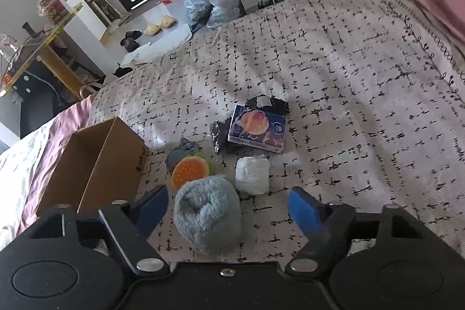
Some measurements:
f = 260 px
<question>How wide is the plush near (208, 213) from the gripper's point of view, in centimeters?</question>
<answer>7.5 cm wide.</answer>
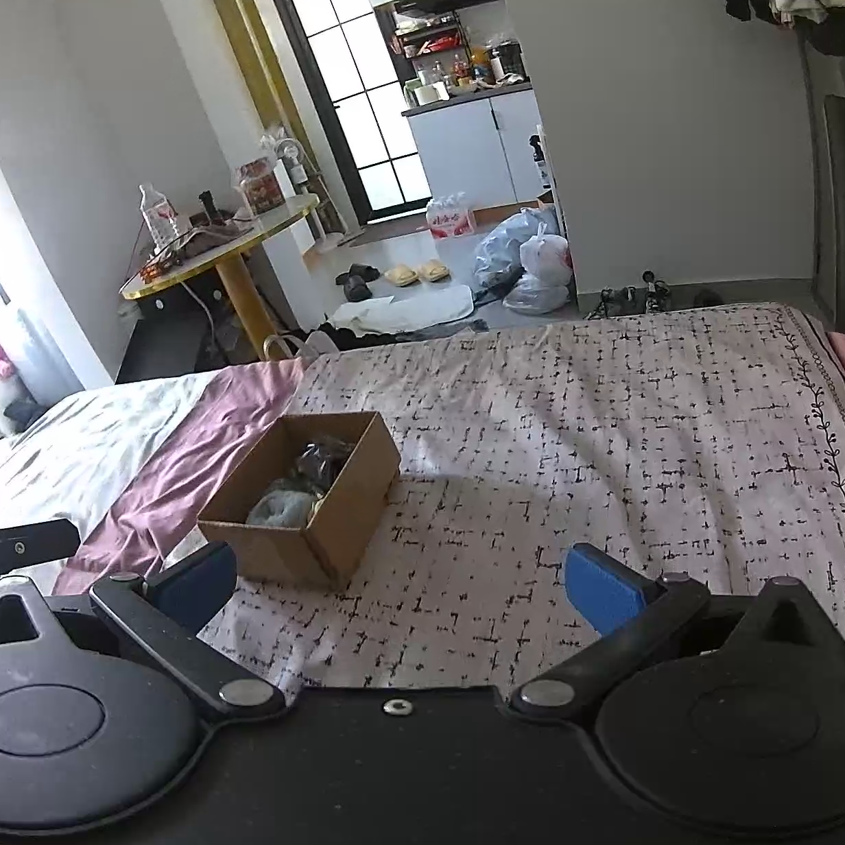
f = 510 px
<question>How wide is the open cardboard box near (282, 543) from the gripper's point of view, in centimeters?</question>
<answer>24.0 cm wide.</answer>
